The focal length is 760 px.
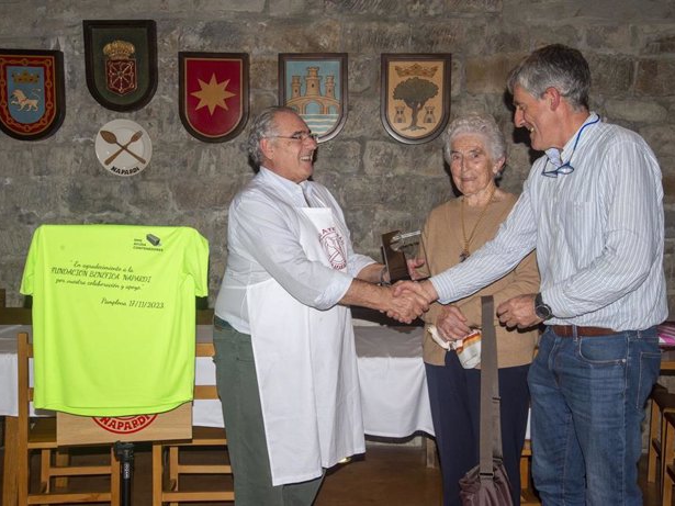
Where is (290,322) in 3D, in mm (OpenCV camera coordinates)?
(-151, 221, 2435)

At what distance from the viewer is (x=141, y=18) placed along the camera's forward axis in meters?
4.25

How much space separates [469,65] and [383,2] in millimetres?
584

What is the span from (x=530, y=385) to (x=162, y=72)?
289 centimetres

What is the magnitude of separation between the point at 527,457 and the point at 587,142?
151 centimetres

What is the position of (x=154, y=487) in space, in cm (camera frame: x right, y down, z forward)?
(-73, 94, 303)

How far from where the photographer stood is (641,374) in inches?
78.5

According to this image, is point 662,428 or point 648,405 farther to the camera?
point 648,405

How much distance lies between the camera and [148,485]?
372 cm

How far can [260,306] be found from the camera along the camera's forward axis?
242 cm

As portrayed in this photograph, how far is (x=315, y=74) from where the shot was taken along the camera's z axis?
420cm

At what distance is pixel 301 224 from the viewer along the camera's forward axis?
2523 mm

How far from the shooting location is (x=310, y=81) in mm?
4195

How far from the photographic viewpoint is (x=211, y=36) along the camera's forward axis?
13.9ft

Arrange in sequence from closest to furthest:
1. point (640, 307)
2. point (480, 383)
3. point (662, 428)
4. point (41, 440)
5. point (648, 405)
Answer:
point (640, 307) < point (480, 383) < point (41, 440) < point (662, 428) < point (648, 405)

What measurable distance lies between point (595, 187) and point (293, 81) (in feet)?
8.30

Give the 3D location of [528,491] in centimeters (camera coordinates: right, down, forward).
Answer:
(77, 95, 305)

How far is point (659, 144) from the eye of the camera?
164 inches

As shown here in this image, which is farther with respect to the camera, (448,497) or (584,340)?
(448,497)

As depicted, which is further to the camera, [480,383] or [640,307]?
[480,383]

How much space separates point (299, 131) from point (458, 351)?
91 centimetres

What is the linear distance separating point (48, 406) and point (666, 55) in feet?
11.7

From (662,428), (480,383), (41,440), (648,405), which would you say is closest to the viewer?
(480,383)
